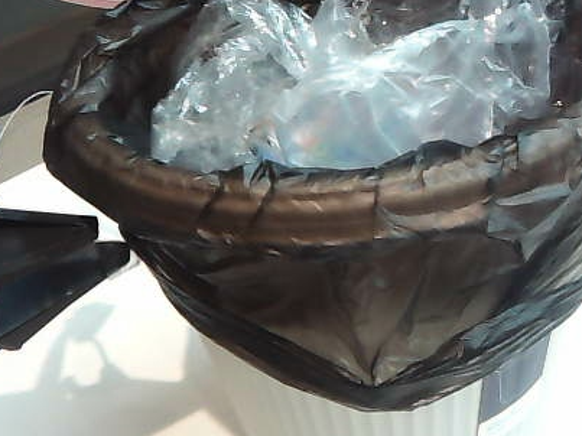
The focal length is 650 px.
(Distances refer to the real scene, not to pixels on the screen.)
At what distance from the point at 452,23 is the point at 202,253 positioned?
0.134m

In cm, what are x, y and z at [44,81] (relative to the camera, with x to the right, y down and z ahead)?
(-107.2, -59.2, 287.8)

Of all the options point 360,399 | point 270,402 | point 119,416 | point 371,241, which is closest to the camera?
point 371,241

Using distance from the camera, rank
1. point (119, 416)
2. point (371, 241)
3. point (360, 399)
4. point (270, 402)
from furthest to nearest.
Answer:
point (119, 416) > point (270, 402) > point (360, 399) > point (371, 241)

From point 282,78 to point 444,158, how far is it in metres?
0.080

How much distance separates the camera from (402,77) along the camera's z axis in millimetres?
245

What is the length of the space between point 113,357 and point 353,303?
1.155 ft

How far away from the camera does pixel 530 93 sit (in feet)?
0.812

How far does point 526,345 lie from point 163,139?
0.148m

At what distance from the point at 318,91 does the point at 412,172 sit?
0.197 feet

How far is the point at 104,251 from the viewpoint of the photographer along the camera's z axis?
312 mm

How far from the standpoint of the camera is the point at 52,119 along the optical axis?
259 mm

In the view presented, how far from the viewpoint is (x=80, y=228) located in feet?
0.911

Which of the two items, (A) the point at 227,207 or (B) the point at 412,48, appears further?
(B) the point at 412,48

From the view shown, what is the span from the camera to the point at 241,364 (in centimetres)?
29.6

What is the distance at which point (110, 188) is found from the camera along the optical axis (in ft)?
0.725

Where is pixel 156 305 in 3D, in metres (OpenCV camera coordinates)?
(-0.114, 0.074, 0.553)

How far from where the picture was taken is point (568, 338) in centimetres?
45.6

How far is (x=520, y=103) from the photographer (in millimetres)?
247

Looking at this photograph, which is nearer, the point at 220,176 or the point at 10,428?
the point at 220,176

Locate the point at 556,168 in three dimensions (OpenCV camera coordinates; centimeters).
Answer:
(7.8, -1.5, 19.4)

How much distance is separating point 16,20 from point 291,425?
281.9 cm

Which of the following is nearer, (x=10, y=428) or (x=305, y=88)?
(x=305, y=88)
